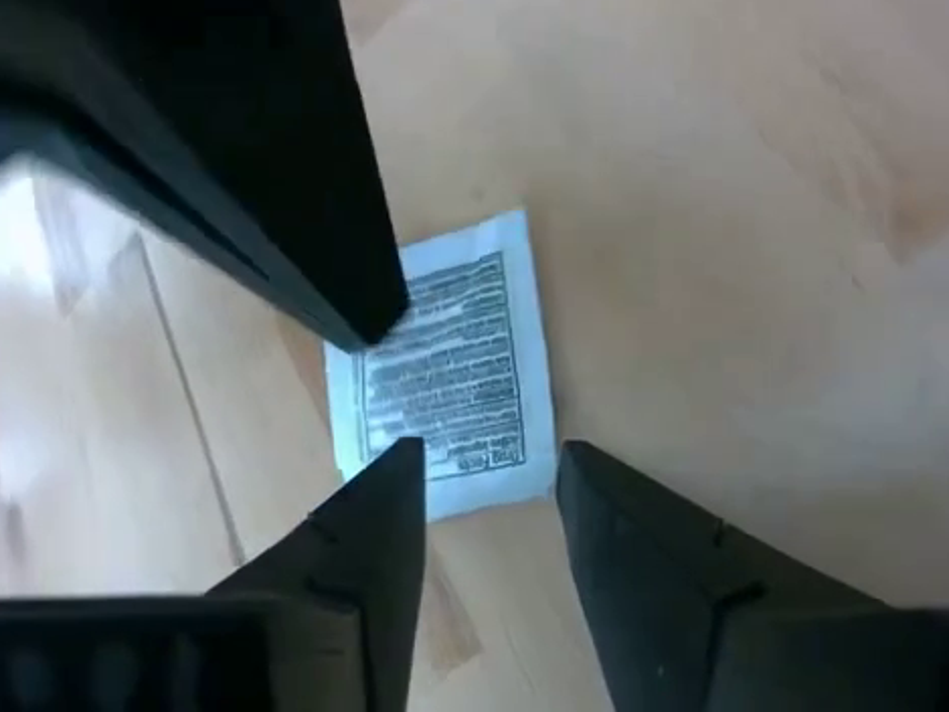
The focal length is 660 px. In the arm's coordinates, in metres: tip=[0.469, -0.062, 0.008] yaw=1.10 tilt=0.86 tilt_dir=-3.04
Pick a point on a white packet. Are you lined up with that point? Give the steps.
White packet: pixel (442, 369)
Where the gripper would land if it went straight down: (497, 468)
Gap right in the image ≈ -0.003 m
Gap up in the image ≈ 0.015 m
Image right, in the arm's axes = (cos(yaw), sin(yaw)) = (cos(1.10), sin(1.10)) = (0.454, 0.891)
Image up, in the arm's axes = (-sin(yaw), cos(yaw)) = (-0.891, 0.454)
Move = gap right * image right + gap up * image up = -0.003 * (0.454, 0.891) + 0.015 * (-0.891, 0.454) = (-0.015, 0.004) m
New position = tip + move = (0.469, -0.062) + (-0.015, 0.004) = (0.454, -0.058) m
Distance to move = sqrt((-0.015)^2 + 0.004^2) = 0.016 m
Lined up (within 0.02 m)? 0.016 < 0.02, so yes
